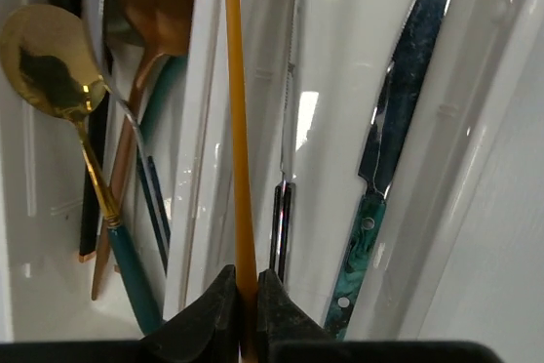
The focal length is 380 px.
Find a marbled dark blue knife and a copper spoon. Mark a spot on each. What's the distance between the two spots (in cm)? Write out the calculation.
Marbled dark blue knife: at (406, 71), depth ≈ 16.4 cm
Copper spoon: at (159, 14), depth ≈ 14.8 cm
Offset in the image plane ≈ 10.4 cm
Depth offset = 16.4 - 14.8 = 1.6 cm
Straight-line distance = √(offset in the image plane² + depth offset²) = √(10.4² + 1.6²) = 10.5 cm
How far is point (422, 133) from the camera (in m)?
0.172
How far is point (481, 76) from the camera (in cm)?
12.3
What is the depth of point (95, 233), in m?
0.227
